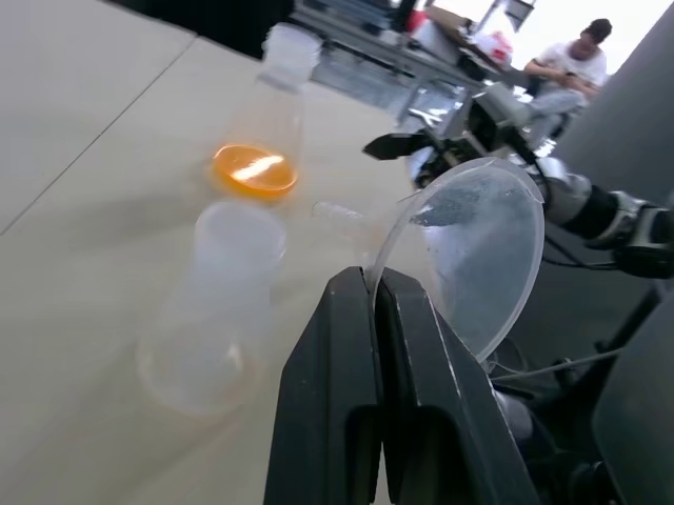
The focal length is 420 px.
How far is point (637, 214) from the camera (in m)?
0.458
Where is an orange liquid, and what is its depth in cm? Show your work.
Position in the image: (242, 173)
Edges: (214, 162), (295, 182)
Size in the image = √((295 − 214)² + (182 − 162)²) = 83 px
True size ≈ 8.9 cm
Distance from the camera = focal length × true size ÷ size in the image = 420 × 8.9 ÷ 83 = 45.0 cm
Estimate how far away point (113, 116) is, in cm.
44.8
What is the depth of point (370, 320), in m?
0.071
